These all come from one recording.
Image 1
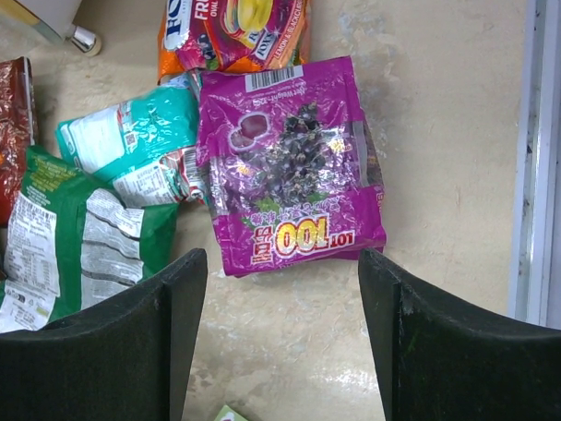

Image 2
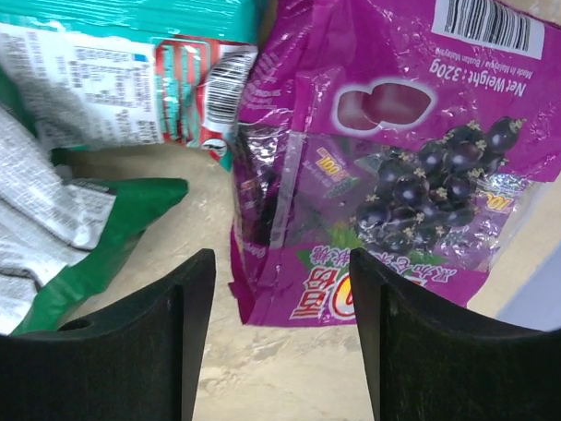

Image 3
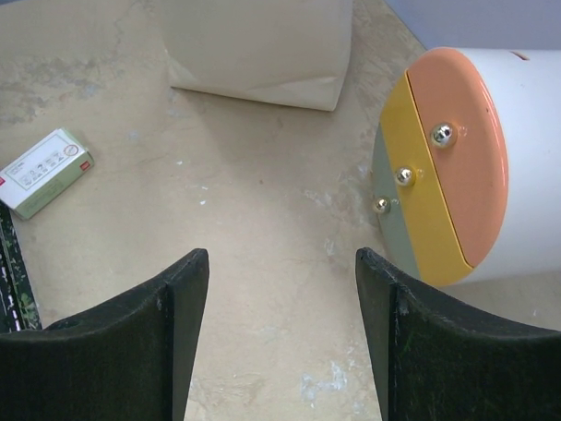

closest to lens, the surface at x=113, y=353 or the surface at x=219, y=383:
The surface at x=113, y=353
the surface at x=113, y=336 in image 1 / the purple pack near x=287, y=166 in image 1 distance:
22.4cm
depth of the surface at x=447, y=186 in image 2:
15.9cm
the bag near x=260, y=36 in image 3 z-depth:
44.5cm
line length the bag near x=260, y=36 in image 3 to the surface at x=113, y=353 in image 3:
44.7cm
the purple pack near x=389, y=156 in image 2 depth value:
15.3cm
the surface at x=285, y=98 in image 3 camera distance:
53.9cm
